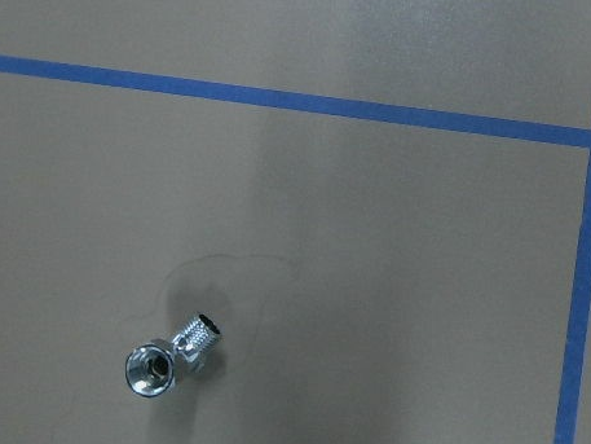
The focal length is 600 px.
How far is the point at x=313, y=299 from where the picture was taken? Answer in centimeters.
33.3cm
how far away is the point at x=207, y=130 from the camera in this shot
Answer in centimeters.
34.9cm
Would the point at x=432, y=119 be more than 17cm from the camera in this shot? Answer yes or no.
yes
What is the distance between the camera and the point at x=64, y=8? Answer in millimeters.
367mm
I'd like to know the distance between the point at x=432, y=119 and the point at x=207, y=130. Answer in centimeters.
12.9cm
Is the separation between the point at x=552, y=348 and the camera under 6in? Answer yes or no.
no
